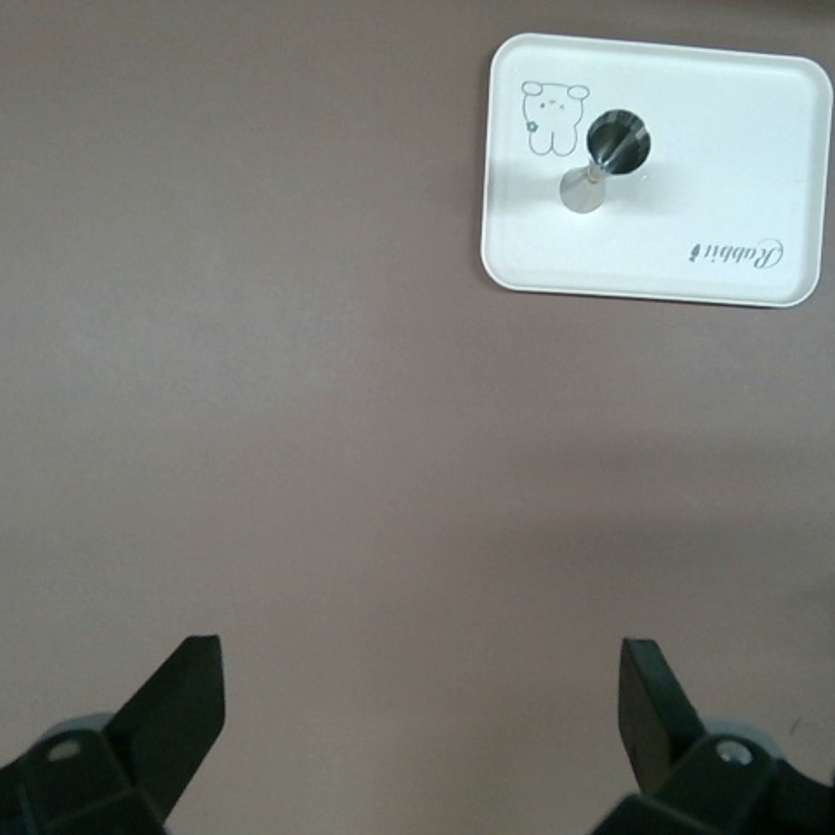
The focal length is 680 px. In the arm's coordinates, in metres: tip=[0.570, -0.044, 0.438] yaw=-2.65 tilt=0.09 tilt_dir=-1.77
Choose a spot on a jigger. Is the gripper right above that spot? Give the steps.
Jigger: at (618, 140)
Where the gripper would land: (424, 485)
Error right in the image ≈ 0.143 m
Error up in the image ≈ 0.258 m
Image right, in the arm's axes = (cos(yaw), sin(yaw)) = (cos(-2.65), sin(-2.65)) = (-0.882, -0.472)
Image up, in the arm's axes = (-sin(yaw), cos(yaw)) = (0.472, -0.882)
Move = error right * image right + error up * image up = 0.143 * (-0.882, -0.472) + 0.258 * (0.472, -0.882) = (-0.004, -0.295) m
Target = tip + move = (0.570, -0.044) + (-0.004, -0.295) = (0.566, -0.339) m
Distance to move = sqrt((-0.004)^2 + (-0.295)^2) = 0.295 m
Lined up (within 0.02 m)? 0.295 >= 0.02, so no
